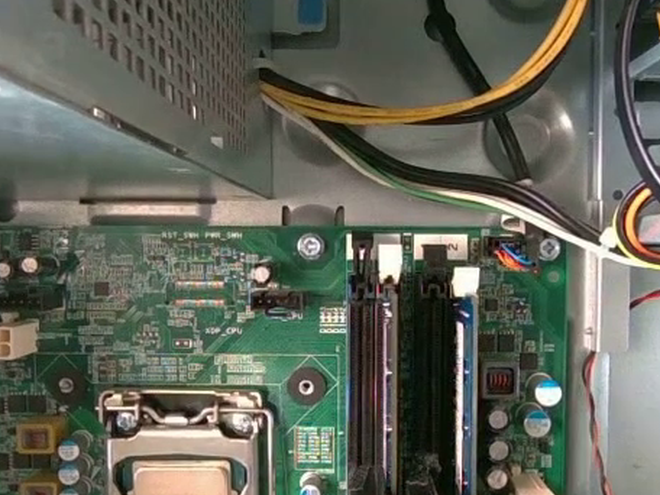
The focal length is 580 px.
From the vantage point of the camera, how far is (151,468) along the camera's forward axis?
17.4cm

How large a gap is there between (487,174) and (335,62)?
2.38 inches

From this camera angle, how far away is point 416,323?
0.166 meters

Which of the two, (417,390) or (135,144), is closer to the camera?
(135,144)

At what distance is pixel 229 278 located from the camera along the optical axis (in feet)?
0.586

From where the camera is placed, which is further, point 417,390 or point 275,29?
point 275,29

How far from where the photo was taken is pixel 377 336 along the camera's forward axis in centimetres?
15.9

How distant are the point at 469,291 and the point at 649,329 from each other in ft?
0.257

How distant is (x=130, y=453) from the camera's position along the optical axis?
0.570ft

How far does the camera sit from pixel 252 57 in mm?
154

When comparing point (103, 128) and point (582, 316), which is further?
point (582, 316)

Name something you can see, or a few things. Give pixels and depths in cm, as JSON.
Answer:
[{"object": "green motherboard", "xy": [183, 301], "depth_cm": 17.9}, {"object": "power supply", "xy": [68, 28], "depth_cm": 5.8}]

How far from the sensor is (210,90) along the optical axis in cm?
11.2

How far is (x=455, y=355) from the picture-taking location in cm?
15.5

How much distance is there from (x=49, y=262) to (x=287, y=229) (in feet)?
0.244

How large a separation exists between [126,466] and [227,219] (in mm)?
82

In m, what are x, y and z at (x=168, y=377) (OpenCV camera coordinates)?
(-0.050, 0.040, 0.179)

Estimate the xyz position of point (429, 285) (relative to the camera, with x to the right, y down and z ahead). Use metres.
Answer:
(0.028, 0.011, 0.162)
